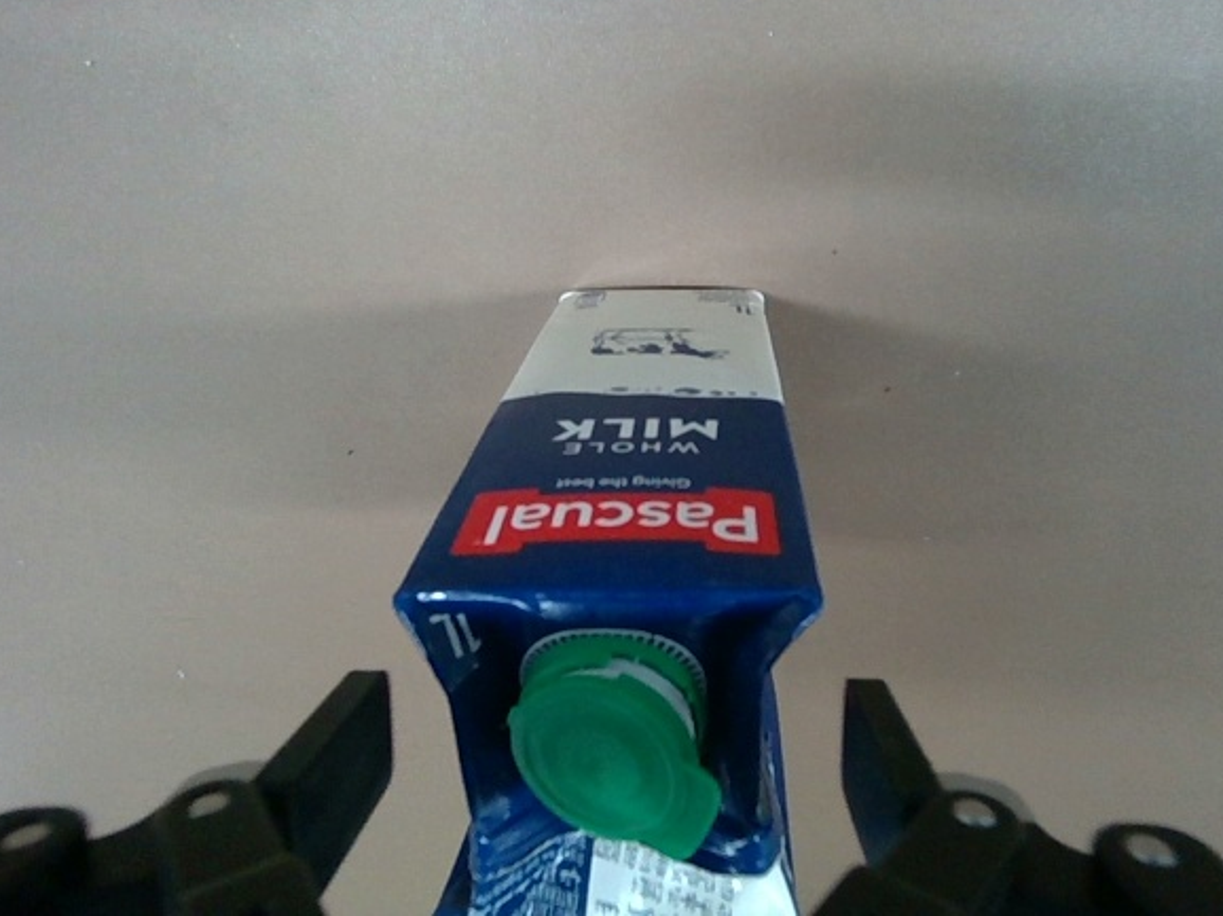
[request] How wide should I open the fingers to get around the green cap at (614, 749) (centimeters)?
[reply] About 3 cm.
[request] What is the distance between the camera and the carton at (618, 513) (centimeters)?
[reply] The camera is 15 cm from the carton at (618, 513).
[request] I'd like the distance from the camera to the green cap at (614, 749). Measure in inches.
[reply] 5 in.
